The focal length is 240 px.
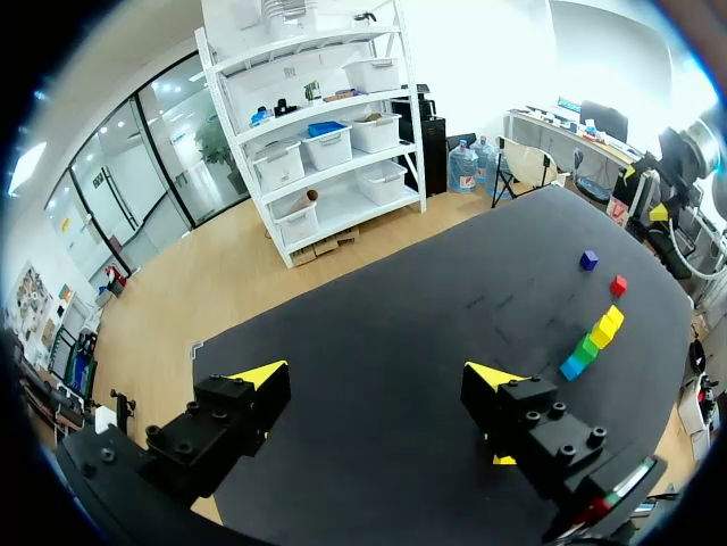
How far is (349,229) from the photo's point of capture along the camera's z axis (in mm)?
1708

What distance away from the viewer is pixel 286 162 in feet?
3.806

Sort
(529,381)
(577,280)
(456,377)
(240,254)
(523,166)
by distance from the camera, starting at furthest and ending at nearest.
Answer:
(240,254) → (523,166) → (577,280) → (456,377) → (529,381)

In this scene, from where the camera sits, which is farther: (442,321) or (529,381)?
(442,321)

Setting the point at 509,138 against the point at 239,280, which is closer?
the point at 239,280

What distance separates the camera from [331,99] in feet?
3.590

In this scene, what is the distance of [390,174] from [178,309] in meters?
2.008

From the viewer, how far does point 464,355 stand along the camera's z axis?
0.318 m

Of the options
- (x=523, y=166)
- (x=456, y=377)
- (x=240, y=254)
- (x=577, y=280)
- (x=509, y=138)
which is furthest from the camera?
(x=509, y=138)

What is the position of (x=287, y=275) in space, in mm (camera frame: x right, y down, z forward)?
(-590, -15, 1560)

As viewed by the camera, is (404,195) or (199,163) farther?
(199,163)

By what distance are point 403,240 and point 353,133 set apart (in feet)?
2.633

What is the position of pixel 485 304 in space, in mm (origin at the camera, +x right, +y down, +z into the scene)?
(187, 44, 371)

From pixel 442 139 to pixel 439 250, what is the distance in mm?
1598

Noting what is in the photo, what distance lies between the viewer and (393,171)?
5.286 feet

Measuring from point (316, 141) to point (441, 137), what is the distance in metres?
1.015

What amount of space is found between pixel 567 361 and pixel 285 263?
1.617m

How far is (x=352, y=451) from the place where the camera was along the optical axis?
249 mm

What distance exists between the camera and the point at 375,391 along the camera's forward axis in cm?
30.4

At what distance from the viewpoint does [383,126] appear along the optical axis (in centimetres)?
127.1

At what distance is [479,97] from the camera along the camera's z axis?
1.676 metres

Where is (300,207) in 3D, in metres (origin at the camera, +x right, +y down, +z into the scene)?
(-0.471, -0.448, 1.428)

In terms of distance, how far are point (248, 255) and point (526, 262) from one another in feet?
6.392
